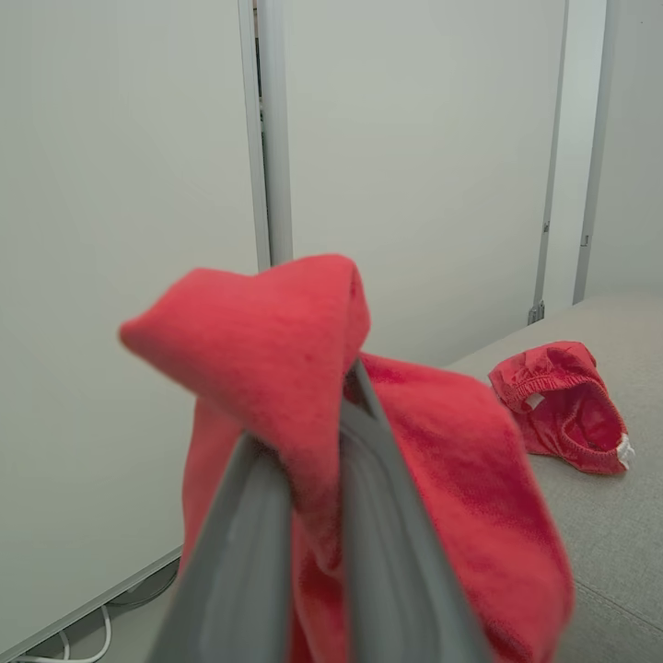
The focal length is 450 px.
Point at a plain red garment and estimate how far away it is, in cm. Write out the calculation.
Location: (550, 388)
Edges: (532, 349), (589, 472)
Apparent size = sqrt((589 - 532)^2 + (472 - 349)^2) = 136 px
True size: about 13.4 cm
Distance = focal length * true size / apparent size = 450 * 13.4 / 136 = 44.3 cm
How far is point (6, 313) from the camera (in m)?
0.517
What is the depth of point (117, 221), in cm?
58.1
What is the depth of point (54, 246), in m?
0.537
